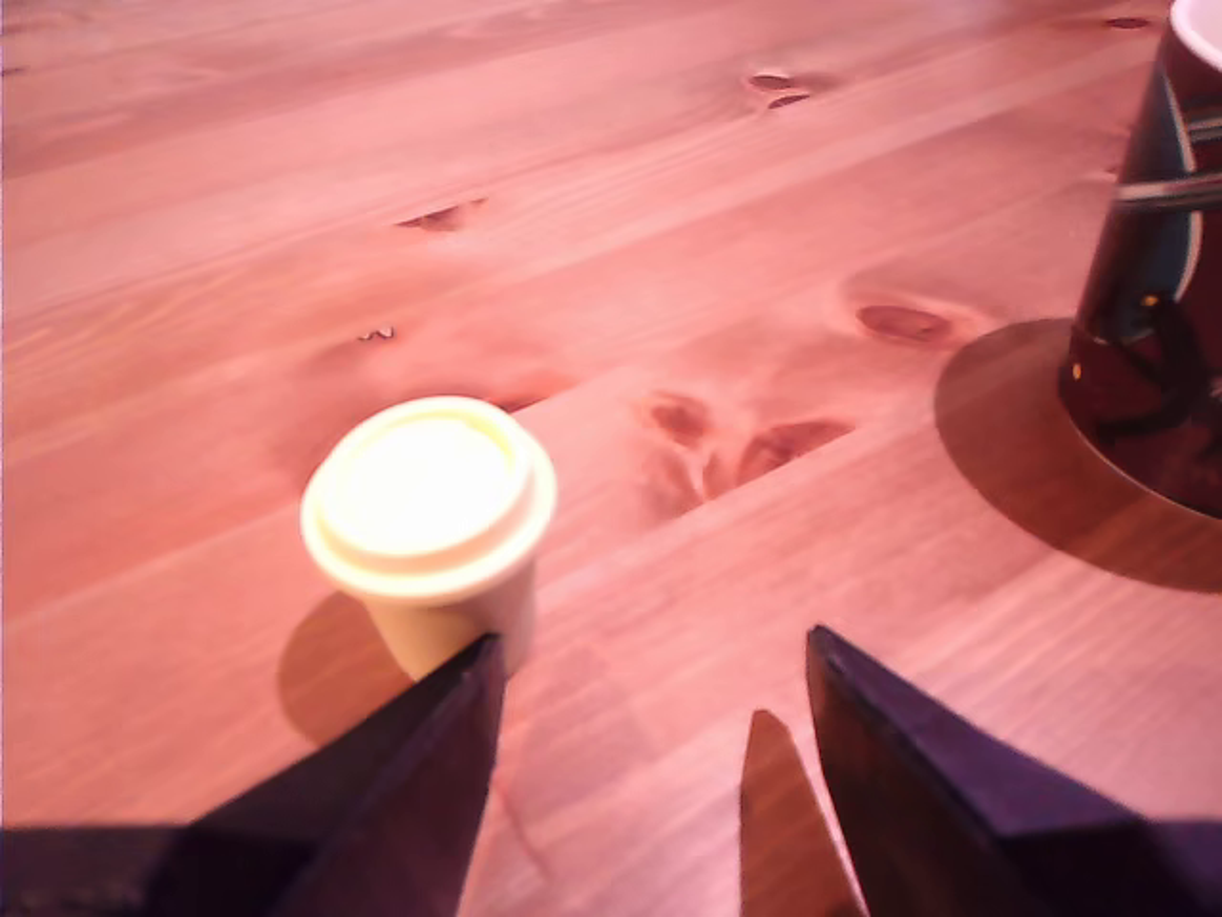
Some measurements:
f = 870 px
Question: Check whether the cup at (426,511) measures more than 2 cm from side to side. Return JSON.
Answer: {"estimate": true}

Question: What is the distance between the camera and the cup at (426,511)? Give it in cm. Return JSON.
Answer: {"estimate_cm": 12}

